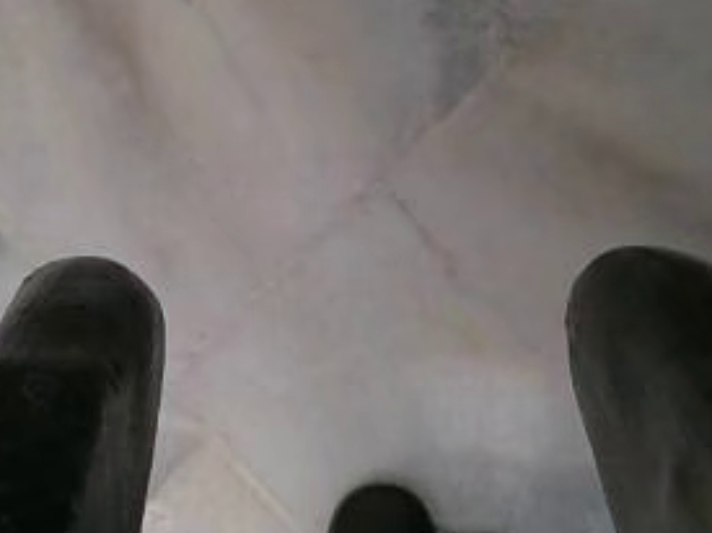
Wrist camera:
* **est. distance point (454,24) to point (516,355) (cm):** 21.7
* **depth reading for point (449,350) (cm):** 66.2
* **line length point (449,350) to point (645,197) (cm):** 15.8
